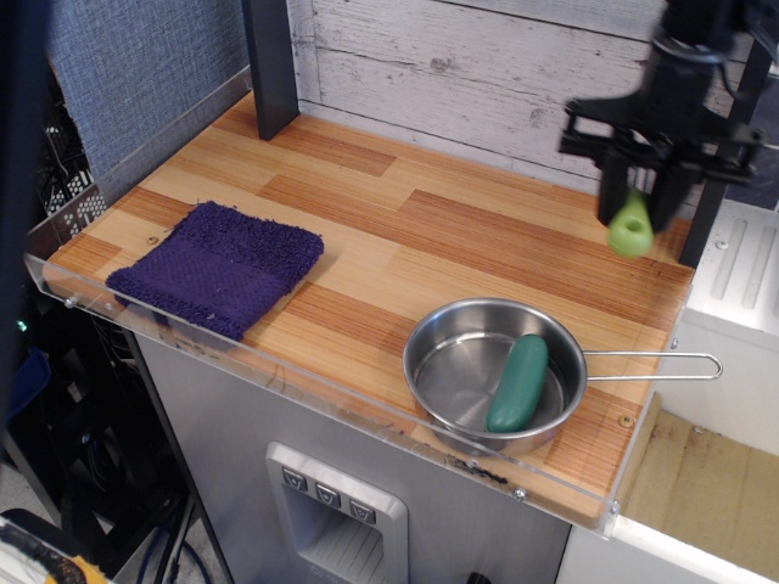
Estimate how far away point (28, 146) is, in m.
0.136
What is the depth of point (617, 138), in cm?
39.8
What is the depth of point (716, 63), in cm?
34.7
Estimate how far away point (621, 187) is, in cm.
40.8
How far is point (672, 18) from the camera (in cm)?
34.9
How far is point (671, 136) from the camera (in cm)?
38.1
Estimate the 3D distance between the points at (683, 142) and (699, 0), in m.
0.085
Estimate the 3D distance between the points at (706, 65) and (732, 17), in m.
0.023
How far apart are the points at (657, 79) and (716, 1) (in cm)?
4.4
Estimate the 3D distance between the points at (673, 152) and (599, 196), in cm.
4.5
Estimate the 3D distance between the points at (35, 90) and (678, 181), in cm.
34.2
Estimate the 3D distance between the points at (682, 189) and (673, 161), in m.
0.016
